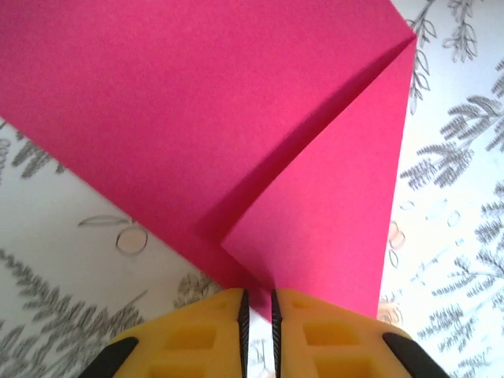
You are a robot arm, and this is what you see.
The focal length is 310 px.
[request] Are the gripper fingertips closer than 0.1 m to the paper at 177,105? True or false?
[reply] True.
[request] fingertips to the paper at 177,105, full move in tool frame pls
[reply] 0.022 m left, then 0.057 m up, then 0.012 m forward.
